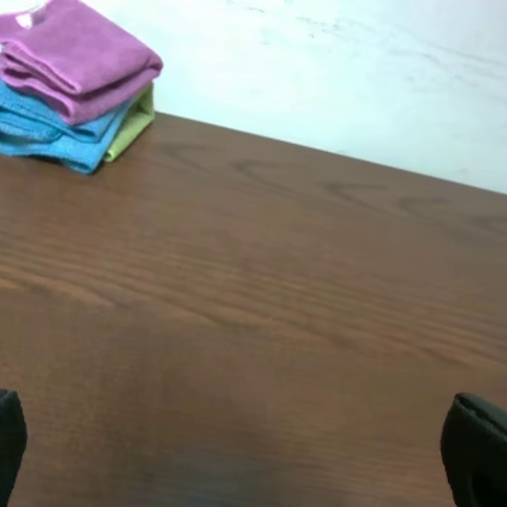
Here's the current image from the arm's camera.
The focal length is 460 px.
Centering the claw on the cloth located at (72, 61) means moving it 14.4 cm to the left and 4.8 cm up.
